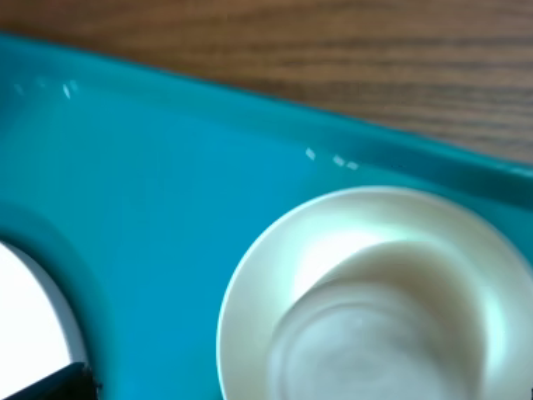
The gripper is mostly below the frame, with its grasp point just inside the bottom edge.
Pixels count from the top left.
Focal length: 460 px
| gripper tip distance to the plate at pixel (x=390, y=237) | 7.5 cm. |
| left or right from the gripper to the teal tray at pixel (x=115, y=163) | Left. |
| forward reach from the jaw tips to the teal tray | 17.0 cm. |
